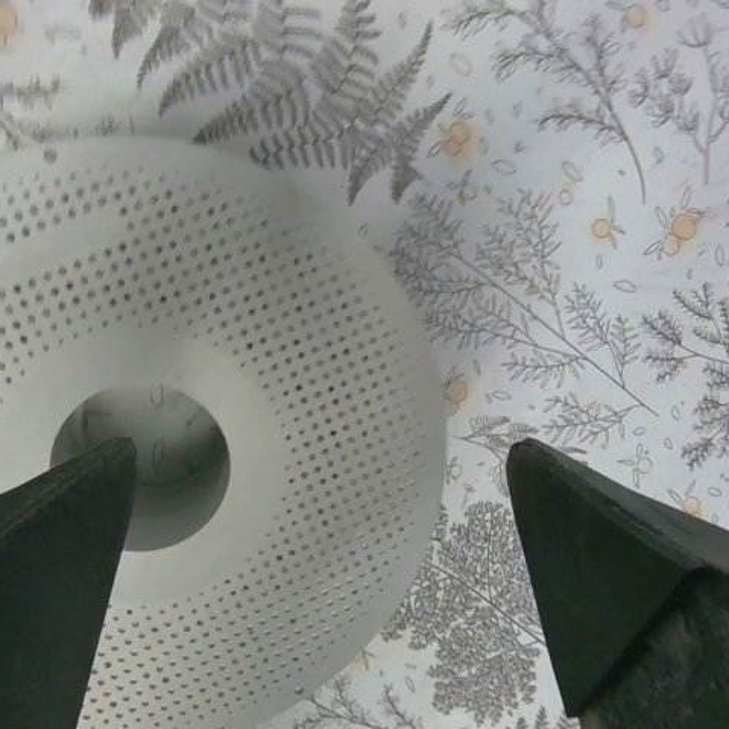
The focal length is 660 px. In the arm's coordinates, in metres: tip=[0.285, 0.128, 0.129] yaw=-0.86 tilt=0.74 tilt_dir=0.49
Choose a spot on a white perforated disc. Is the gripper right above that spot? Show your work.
White perforated disc: pixel (131, 289)
Going straight down, the gripper lands at: (286, 400)
Offset right in the picture ~ -0.046 m
Offset up in the picture ~ 0.036 m
Picture right, in the arm's axes = (cos(yaw), sin(yaw)) = (cos(-0.86), sin(-0.86)) = (0.652, -0.758)
Picture up, in the arm's axes = (-sin(yaw), cos(yaw)) = (0.758, 0.652)
Move = offset right * picture right + offset up * picture up = -0.046 * (0.652, -0.758) + 0.036 * (0.758, 0.652) = (-0.003, 0.058) m
Target = tip + move = (0.285, 0.128) + (-0.003, 0.058) = (0.282, 0.186) m
Distance to move = sqrt((-0.003)**2 + 0.058**2) = 0.058 m
Lined up (within 0.02 m)? 0.058 >= 0.02, so no
